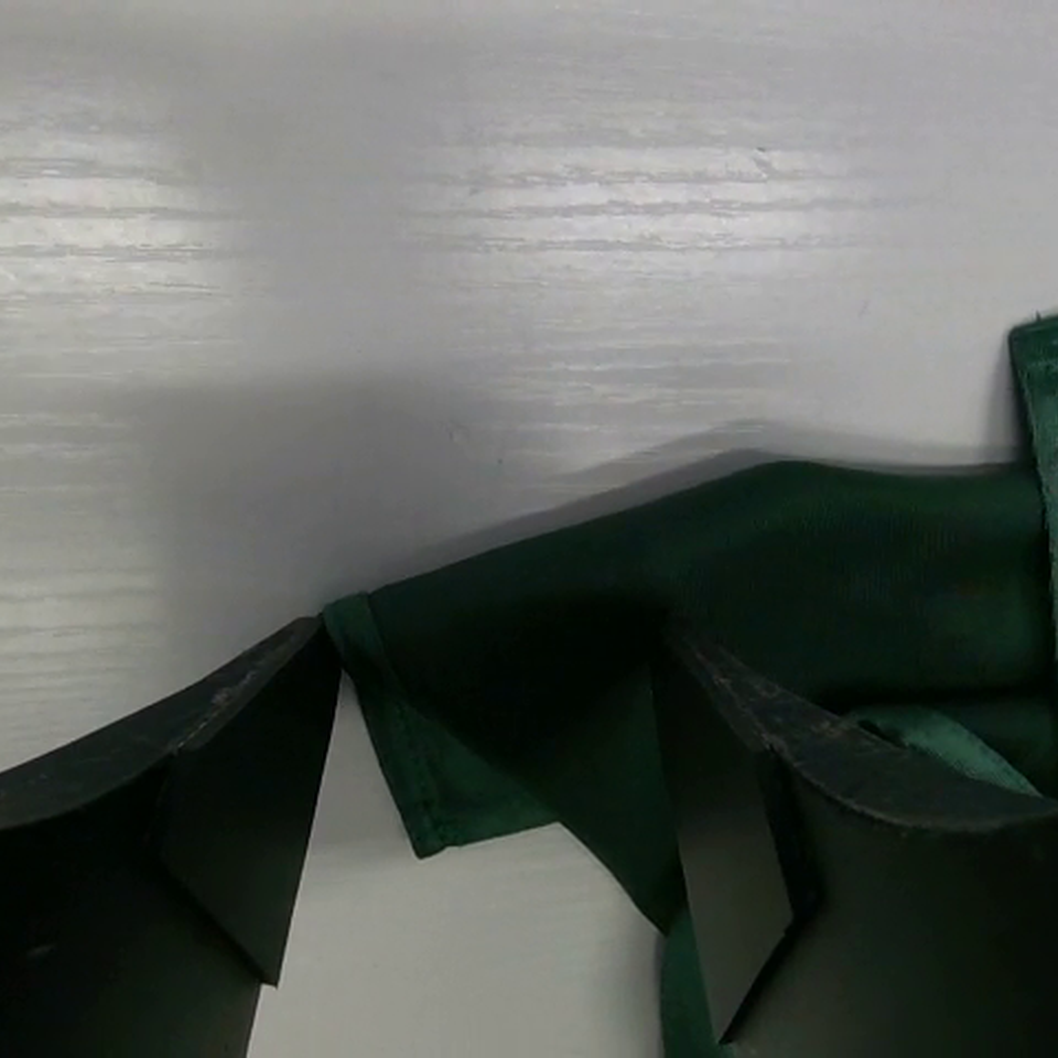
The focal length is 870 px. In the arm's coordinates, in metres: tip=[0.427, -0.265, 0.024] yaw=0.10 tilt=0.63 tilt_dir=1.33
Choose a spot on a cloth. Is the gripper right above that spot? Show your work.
Cloth: pixel (1012, 618)
Going straight down, the gripper lands at: (491, 633)
Gap right in the image ≈ 0.104 m
Gap up in the image ≈ -0.005 m
Image right, in the arm's axes = (cos(yaw), sin(yaw)) = (cos(0.10), sin(0.10)) = (0.995, 0.100)
Image up, in the arm's axes = (-sin(yaw), cos(yaw)) = (-0.100, 0.995)
Move = gap right × image right + gap up × image up = 0.104 × (0.995, 0.100) + (-0.005) × (-0.100, 0.995) = (0.104, 0.005) m
New position = tip + move = (0.427, -0.265) + (0.104, 0.005) = (0.531, -0.260) m
Distance to move = √(0.104² + 0.005²) = 0.104 m
Lined up (within 0.02 m)? 0.104 ≥ 0.02, so no
